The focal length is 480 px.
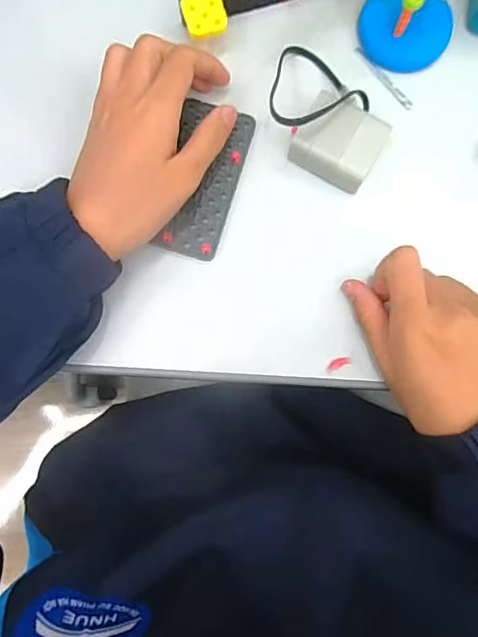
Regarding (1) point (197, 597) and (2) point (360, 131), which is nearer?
(1) point (197, 597)

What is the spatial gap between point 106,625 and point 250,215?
251mm

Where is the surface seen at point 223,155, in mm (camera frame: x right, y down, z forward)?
(-10, -106, 315)

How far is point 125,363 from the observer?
30.7cm

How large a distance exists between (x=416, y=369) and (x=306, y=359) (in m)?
0.08

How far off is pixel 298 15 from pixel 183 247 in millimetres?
182

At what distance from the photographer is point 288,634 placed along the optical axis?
0.828 feet

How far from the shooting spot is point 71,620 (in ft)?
0.83

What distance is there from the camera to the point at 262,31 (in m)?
0.33

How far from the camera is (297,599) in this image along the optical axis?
271mm

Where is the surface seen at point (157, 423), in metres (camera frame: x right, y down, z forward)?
(-0.072, 0.093, 0.423)

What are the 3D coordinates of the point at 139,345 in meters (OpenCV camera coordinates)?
(-0.064, 0.018, 0.308)

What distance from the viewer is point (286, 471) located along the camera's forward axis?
363 mm

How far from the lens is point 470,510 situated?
264mm

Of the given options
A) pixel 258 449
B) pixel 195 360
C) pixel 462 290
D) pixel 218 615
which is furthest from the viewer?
pixel 258 449

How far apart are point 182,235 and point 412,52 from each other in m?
0.20

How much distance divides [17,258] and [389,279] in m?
0.20

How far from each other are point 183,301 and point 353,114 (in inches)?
6.22

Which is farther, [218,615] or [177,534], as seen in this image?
[177,534]

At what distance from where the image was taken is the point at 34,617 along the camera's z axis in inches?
9.36

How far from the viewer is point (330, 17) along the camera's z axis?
1.091 ft

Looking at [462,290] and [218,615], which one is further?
[462,290]

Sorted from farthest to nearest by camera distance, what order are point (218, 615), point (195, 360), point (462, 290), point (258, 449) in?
point (258, 449) > point (195, 360) > point (462, 290) > point (218, 615)
